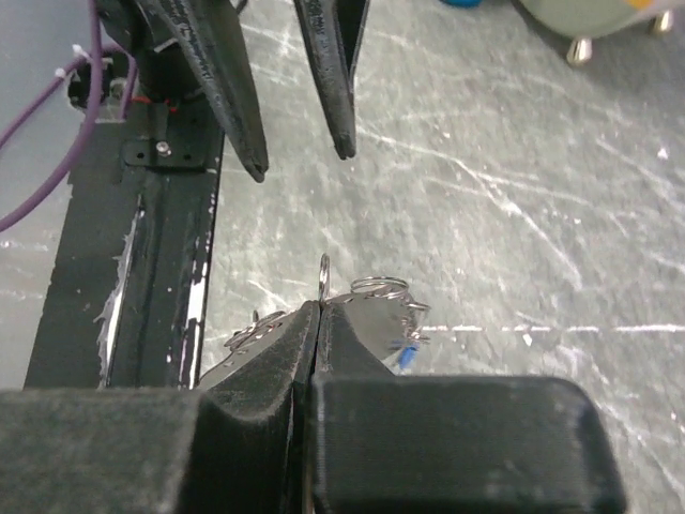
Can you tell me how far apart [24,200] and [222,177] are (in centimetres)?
16.2

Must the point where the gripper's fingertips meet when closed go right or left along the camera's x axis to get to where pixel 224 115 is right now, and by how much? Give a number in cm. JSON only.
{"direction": "left", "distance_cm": 2.7}

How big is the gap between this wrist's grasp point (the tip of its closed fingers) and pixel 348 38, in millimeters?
91

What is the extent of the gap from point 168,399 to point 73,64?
1.681 feet

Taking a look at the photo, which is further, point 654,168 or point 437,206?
point 654,168

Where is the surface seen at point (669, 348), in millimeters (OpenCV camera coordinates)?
(268, 75, 378)

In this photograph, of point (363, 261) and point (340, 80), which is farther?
point (363, 261)

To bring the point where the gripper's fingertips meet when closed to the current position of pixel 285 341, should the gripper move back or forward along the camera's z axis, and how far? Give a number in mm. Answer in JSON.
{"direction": "back", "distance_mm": 42}

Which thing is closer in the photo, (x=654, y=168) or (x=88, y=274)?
(x=88, y=274)

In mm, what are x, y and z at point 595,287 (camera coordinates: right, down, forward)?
(216, 26, 395)

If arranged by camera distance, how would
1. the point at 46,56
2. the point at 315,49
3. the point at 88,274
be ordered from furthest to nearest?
1. the point at 46,56
2. the point at 88,274
3. the point at 315,49

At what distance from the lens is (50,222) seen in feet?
1.231

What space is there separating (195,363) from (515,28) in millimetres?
488

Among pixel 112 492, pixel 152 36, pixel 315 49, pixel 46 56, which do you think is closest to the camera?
pixel 112 492

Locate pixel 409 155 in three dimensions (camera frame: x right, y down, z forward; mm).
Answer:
(63, -95, 437)

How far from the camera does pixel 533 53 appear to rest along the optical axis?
1.663 feet

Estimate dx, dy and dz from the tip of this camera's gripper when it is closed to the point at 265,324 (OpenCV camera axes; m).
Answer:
(-0.051, 0.033, 0.198)

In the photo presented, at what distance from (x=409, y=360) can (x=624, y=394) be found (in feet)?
0.565

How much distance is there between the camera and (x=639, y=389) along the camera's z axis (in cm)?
36.2

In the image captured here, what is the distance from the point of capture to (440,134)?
1.476ft

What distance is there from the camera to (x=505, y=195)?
427 mm

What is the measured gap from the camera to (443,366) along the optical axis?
35.7 cm

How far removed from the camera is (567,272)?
1.310ft

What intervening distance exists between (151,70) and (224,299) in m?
0.205

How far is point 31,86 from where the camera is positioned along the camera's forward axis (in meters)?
0.430

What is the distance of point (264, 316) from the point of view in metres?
0.362

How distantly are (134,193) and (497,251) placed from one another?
31.4cm
